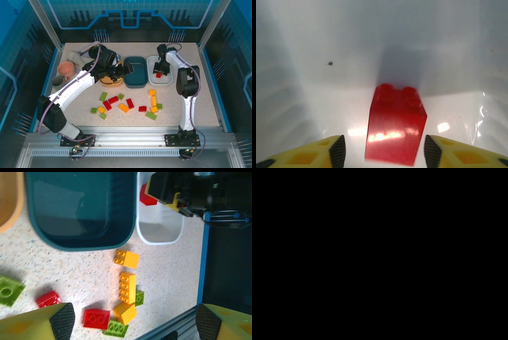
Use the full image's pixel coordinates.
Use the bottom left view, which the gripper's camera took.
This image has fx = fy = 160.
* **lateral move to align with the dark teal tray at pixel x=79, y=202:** Left by 10 cm.
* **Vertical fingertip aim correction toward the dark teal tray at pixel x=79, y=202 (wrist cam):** Up.
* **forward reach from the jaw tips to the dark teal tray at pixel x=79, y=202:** 22 cm.
